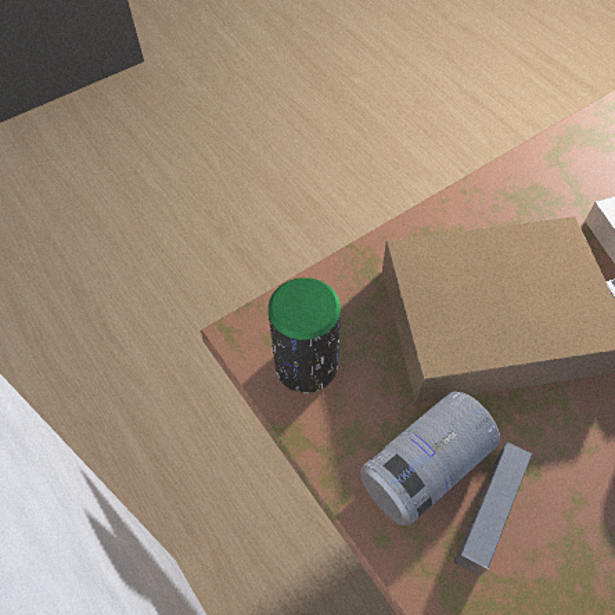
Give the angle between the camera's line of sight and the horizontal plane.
58 degrees
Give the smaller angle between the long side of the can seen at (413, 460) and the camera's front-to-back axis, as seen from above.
52 degrees
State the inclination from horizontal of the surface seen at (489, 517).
0 degrees
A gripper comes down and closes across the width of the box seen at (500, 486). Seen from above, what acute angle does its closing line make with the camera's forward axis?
61 degrees
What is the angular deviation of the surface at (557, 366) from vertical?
1 degree
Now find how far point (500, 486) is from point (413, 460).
3 inches
